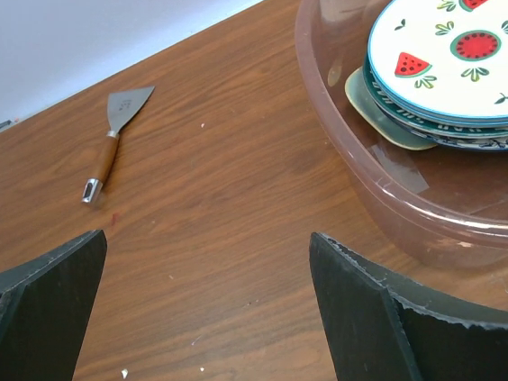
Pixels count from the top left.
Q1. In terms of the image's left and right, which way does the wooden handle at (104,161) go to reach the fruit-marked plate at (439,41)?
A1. Right.

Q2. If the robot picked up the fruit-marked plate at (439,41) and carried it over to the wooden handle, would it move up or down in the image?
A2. Down.

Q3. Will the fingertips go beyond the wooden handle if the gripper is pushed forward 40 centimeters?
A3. Yep.

